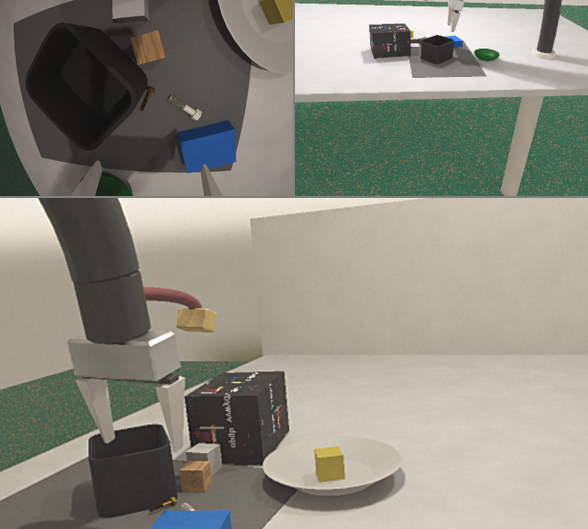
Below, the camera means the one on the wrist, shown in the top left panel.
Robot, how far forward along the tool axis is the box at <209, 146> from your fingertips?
57 mm.
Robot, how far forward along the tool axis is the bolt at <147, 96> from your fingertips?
87 mm.
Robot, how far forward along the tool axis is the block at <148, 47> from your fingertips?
73 mm.
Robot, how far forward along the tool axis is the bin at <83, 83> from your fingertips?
96 mm.
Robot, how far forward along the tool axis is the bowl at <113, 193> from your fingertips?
68 mm.
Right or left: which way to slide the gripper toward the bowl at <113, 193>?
Left.
